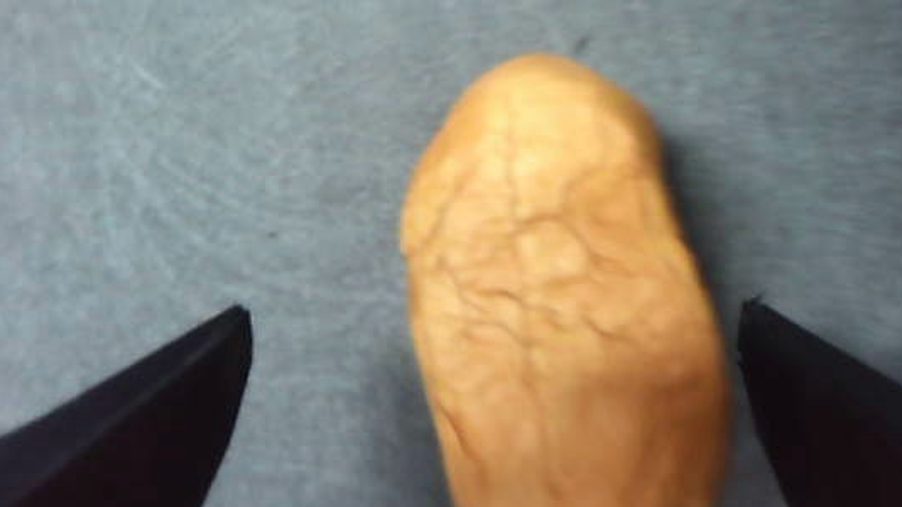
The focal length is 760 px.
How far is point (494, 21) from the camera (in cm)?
17.7
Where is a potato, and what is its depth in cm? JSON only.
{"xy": [566, 325], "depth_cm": 11.6}
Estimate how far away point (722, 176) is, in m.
0.167
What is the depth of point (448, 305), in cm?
12.0
